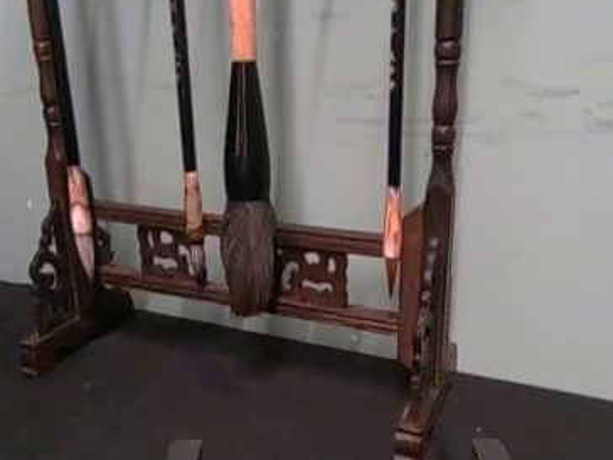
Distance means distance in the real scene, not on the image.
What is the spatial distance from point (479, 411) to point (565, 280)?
0.090 m

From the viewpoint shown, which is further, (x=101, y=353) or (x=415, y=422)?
(x=101, y=353)

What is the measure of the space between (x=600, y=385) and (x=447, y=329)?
0.098 meters

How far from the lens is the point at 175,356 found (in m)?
0.450

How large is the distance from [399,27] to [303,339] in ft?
0.771

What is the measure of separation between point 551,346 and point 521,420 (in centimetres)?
5.0

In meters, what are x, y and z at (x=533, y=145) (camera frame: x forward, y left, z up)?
(0.362, -0.123, 0.046)

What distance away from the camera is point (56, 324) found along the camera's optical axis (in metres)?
0.446

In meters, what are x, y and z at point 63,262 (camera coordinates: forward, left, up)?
(0.441, 0.162, -0.022)

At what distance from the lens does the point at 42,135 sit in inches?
20.43

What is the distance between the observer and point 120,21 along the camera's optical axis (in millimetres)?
453

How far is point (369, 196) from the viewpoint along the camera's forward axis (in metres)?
0.413

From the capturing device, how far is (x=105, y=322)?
0.481 metres

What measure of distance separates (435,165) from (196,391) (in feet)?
0.664

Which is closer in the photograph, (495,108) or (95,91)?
(495,108)

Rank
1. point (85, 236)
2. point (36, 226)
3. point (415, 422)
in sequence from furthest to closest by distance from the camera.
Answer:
point (36, 226) → point (85, 236) → point (415, 422)

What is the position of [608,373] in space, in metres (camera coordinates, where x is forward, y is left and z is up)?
(0.382, -0.176, -0.083)

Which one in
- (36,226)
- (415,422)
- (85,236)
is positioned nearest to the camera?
(415,422)

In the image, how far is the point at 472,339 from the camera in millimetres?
413

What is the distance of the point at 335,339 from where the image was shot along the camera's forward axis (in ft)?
1.493

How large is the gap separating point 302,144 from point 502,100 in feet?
0.411

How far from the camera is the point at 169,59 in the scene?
0.446m
